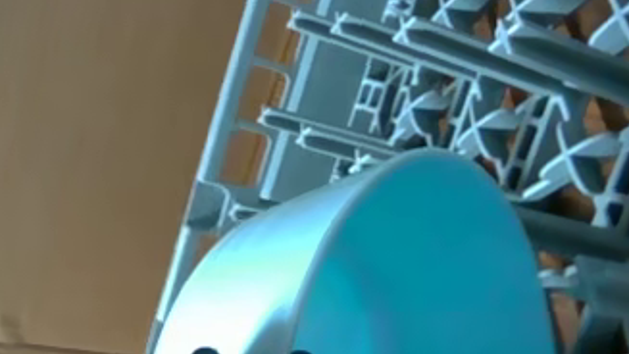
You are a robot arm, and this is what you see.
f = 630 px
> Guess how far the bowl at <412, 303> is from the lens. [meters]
approx. 0.161 m
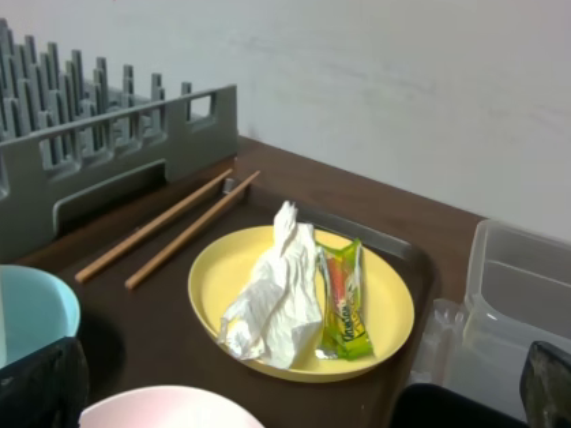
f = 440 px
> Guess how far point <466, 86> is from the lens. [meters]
approx. 0.542 m
